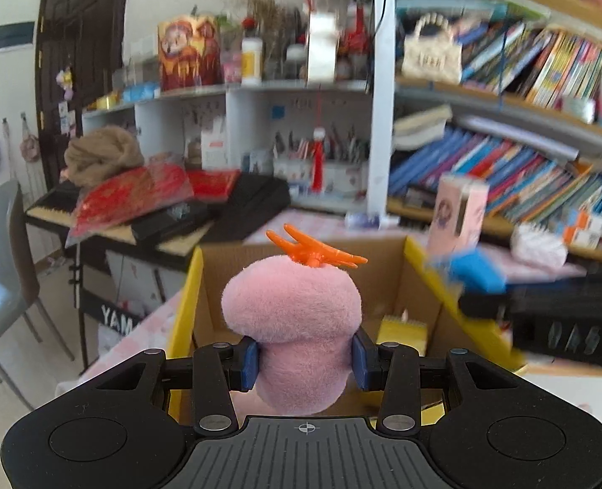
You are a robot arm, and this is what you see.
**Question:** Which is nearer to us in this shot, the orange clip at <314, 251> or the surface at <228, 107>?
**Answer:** The orange clip at <314, 251>

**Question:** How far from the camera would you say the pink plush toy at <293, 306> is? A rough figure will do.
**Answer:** About 111 millimeters

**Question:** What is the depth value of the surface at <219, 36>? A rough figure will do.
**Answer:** About 783 millimeters

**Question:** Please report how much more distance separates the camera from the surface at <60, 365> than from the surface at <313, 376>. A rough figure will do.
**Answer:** About 978 millimeters

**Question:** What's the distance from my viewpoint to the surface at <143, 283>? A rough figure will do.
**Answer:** About 1188 millimeters

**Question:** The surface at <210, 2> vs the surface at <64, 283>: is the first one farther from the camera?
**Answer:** No

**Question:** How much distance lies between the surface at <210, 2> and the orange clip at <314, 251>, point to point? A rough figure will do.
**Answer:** About 1204 millimeters

